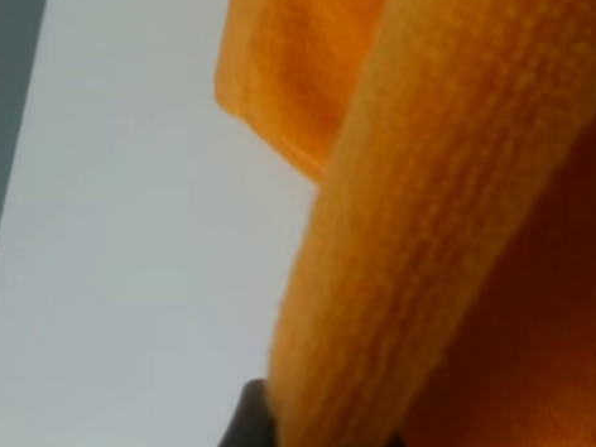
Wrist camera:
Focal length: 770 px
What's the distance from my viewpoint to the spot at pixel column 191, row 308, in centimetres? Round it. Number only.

27

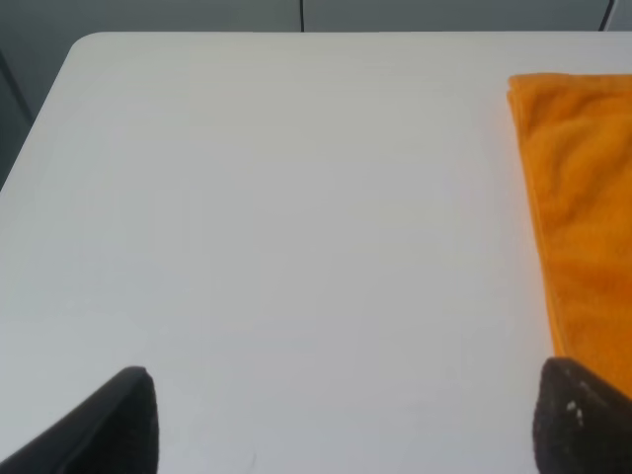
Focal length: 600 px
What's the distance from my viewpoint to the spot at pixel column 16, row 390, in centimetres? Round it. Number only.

39

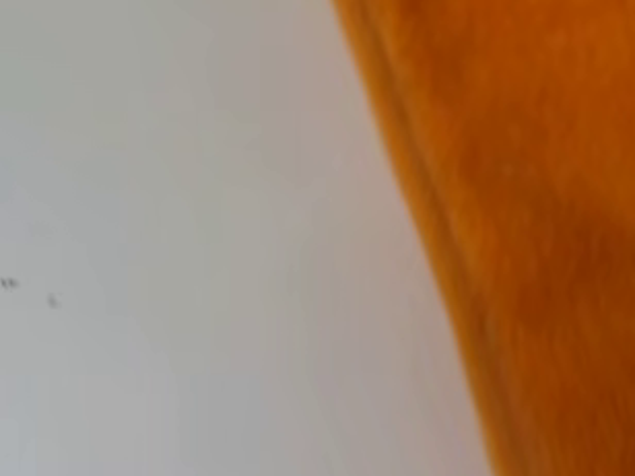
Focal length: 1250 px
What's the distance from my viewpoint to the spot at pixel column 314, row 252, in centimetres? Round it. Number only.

21

